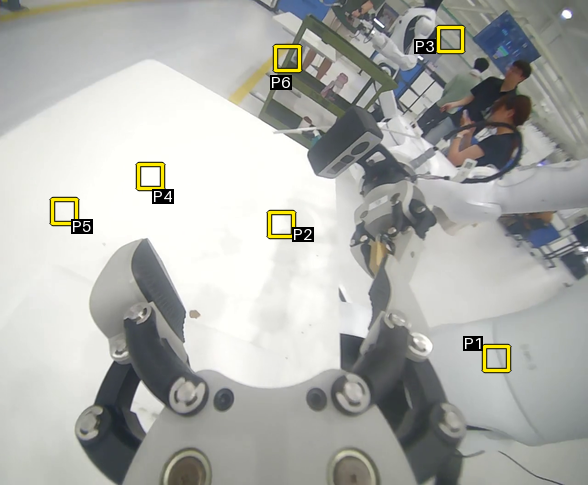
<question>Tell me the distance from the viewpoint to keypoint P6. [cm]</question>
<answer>141.8 cm</answer>
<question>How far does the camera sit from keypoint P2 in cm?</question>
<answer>45.0 cm</answer>
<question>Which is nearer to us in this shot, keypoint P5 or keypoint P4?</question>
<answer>keypoint P5</answer>
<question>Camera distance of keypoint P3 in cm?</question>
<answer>372.3 cm</answer>
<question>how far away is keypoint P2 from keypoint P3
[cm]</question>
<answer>601.4 cm</answer>
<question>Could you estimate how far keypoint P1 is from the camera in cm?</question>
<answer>33.4 cm</answer>
